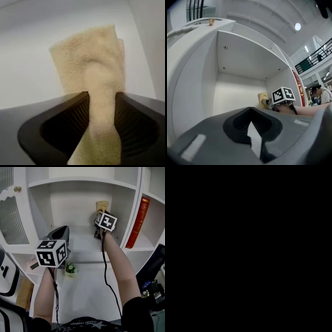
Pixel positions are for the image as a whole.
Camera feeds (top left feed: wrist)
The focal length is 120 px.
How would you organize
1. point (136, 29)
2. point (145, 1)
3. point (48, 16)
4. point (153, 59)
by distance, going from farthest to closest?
point (48, 16), point (136, 29), point (153, 59), point (145, 1)

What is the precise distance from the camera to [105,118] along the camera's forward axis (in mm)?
124

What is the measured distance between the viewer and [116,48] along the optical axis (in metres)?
0.114

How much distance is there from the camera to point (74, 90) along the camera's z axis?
13.4 cm

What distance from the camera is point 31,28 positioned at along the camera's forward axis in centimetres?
16.7

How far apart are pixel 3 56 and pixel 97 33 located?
0.537 ft

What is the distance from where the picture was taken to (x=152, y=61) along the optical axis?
4.17 inches

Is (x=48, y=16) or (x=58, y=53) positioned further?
(x=48, y=16)

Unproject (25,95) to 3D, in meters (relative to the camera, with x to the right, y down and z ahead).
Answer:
(-0.077, 0.021, 0.166)

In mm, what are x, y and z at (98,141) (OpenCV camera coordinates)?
(16, 64, 131)

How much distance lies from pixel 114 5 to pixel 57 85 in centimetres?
13.2

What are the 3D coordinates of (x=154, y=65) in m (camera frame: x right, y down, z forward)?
(0.070, -0.013, 0.102)

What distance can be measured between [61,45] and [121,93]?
0.255 feet

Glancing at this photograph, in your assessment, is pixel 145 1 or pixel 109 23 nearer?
pixel 145 1

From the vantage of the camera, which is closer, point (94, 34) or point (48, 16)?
point (94, 34)

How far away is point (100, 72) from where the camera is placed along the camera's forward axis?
0.118 meters

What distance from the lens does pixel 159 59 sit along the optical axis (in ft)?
0.284

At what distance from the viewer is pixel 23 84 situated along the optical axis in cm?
16.7

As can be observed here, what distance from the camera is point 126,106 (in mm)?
92

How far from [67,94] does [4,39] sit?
5.93 inches

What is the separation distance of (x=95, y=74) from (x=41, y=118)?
2.66 inches

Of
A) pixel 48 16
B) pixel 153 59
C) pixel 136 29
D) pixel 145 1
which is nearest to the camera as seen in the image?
pixel 145 1
